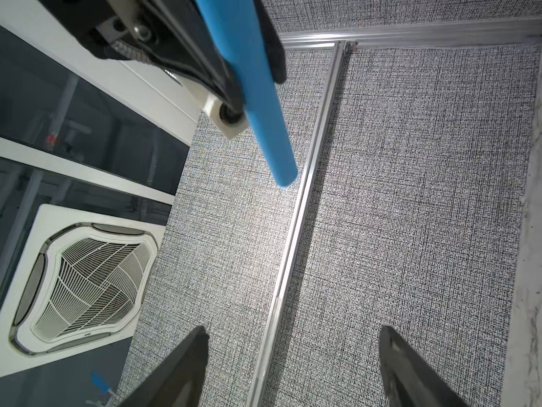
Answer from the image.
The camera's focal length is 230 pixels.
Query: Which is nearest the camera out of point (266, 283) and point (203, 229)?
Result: point (266, 283)
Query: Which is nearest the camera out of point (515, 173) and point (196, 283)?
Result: point (515, 173)
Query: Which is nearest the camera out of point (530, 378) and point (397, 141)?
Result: point (530, 378)
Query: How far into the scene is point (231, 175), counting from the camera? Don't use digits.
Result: seven hundred sixty-nine millimetres
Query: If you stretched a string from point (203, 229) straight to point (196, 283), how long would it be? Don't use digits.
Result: one hundred fifty-nine millimetres
